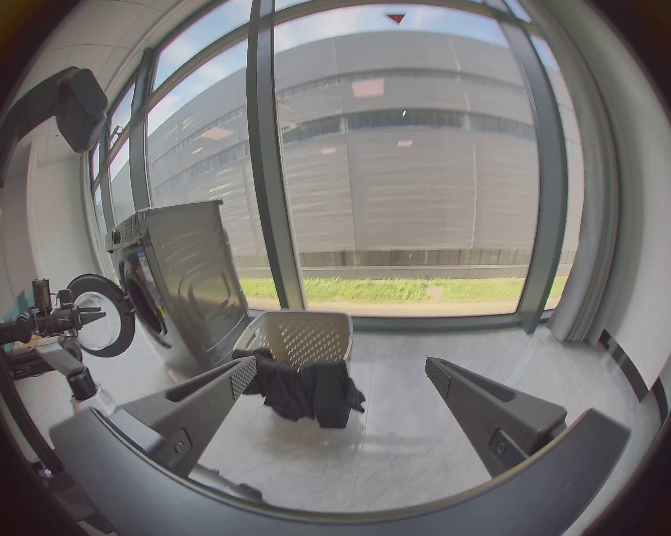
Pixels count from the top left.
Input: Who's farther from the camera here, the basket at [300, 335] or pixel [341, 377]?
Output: the basket at [300, 335]
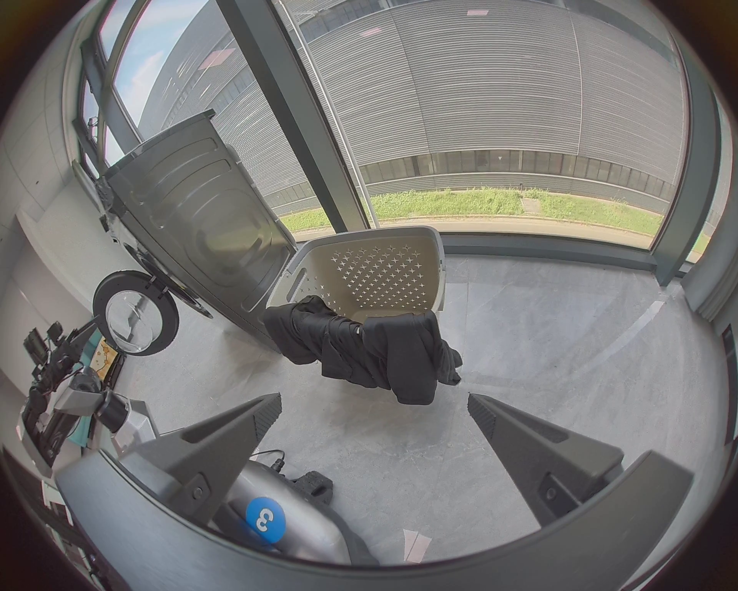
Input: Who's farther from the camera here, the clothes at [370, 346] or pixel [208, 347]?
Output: pixel [208, 347]
